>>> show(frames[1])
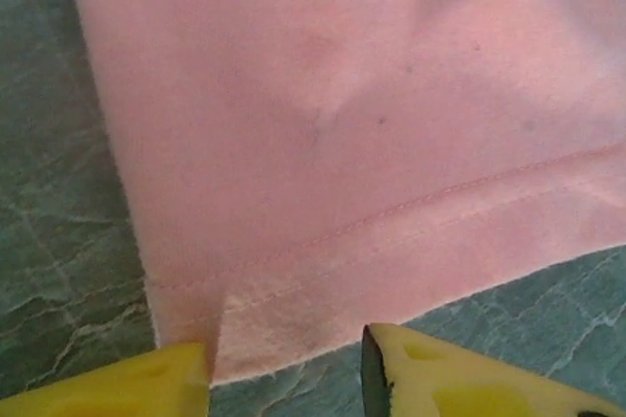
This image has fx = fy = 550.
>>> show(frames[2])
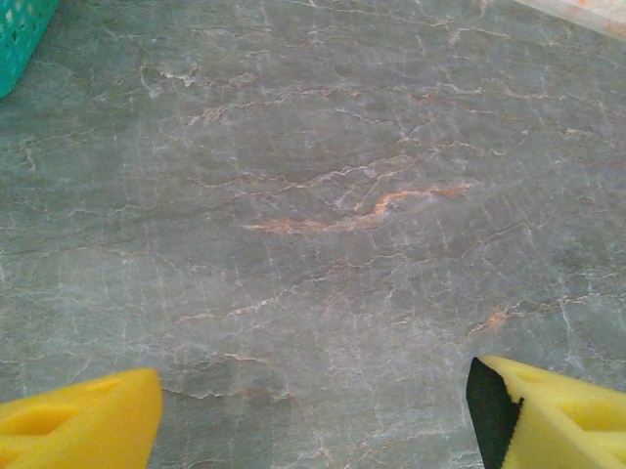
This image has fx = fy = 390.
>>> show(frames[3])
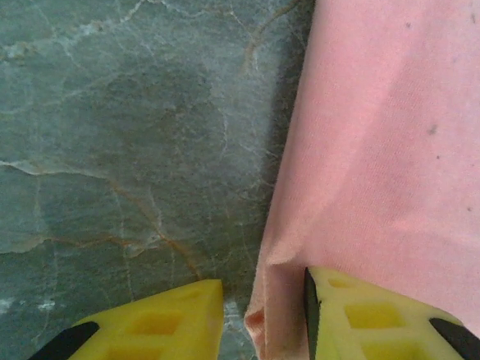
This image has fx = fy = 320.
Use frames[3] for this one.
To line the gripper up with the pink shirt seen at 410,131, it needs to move 4.7 centimetres right.
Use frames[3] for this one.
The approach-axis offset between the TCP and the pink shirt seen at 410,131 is 2.9 centimetres.
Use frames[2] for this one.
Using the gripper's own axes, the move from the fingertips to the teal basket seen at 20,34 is 17.0 centimetres left, 8.0 centimetres up and 17.6 centimetres forward.
